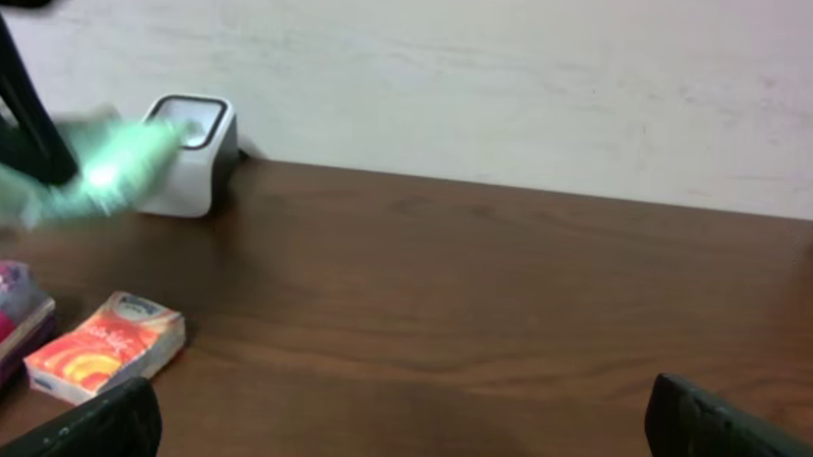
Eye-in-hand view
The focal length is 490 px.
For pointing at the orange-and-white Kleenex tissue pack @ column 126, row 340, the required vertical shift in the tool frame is down.
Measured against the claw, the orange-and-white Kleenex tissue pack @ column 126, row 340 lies left.
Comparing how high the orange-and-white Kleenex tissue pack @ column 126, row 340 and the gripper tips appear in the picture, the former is higher.
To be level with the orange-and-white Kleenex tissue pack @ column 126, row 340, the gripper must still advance 0.16 meters.
